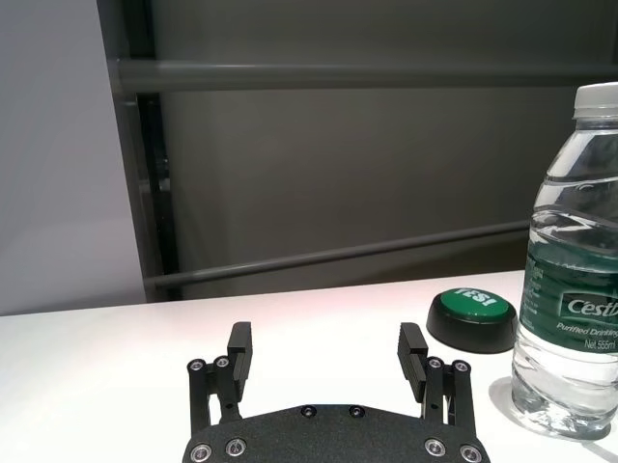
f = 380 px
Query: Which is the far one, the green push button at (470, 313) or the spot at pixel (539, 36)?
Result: the spot at pixel (539, 36)
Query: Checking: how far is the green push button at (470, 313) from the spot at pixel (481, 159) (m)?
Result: approximately 0.808 meters
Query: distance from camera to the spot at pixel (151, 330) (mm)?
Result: approximately 439 millimeters
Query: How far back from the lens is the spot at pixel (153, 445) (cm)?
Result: approximately 27.5 centimeters
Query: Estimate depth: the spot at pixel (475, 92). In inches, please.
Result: approximately 38.9 inches
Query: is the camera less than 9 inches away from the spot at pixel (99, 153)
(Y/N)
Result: N
